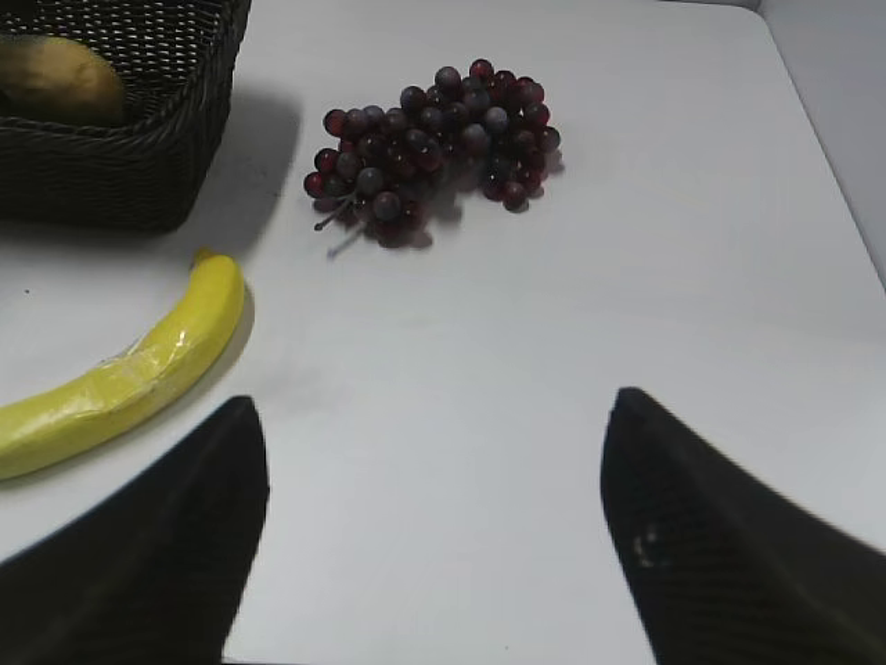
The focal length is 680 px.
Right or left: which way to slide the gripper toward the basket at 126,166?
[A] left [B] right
A

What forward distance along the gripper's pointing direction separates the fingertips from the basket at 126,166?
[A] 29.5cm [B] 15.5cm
A

